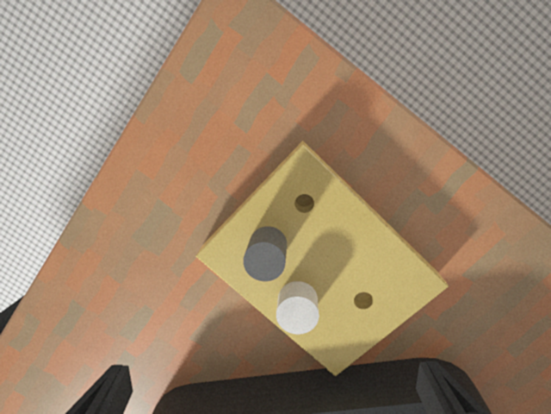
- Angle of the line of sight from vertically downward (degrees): 17°
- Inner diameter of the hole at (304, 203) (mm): 10 mm
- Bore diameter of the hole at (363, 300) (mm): 11 mm
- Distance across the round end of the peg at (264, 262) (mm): 20 mm
